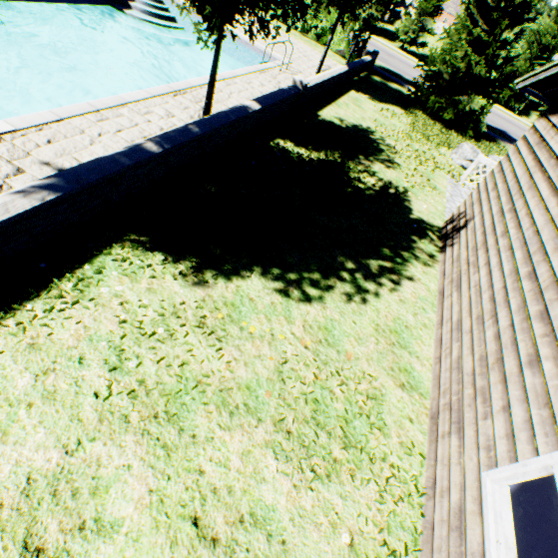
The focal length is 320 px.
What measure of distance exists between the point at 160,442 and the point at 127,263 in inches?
97.5

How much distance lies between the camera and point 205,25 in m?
14.7

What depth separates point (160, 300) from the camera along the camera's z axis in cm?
446

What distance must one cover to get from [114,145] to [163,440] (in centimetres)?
549

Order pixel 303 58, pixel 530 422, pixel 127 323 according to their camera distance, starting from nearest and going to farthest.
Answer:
pixel 530 422
pixel 127 323
pixel 303 58

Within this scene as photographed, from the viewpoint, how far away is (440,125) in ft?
53.8

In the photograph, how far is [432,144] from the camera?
13.8 m

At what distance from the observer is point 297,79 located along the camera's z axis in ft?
32.1

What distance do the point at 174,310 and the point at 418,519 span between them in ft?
12.9

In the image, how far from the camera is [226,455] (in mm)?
3542

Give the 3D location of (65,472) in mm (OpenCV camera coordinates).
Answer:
(-1926, 1750, 3056)

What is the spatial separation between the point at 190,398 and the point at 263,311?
5.34 feet

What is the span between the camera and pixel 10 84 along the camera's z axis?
32.5 feet

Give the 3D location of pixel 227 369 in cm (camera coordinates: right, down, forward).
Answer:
(-65, 115, 415)

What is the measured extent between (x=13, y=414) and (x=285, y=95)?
9224 millimetres

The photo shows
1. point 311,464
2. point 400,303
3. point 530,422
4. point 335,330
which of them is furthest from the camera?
point 400,303

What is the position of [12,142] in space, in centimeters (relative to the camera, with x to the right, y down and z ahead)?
(-439, -227, 543)

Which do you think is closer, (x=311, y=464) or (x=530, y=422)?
(x=530, y=422)

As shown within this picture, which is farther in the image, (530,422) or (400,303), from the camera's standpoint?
(400,303)

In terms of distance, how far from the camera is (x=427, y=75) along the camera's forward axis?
54.2 ft

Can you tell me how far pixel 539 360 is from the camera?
333cm

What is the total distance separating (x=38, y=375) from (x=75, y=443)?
828 mm

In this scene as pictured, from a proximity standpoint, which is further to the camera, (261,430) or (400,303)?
(400,303)
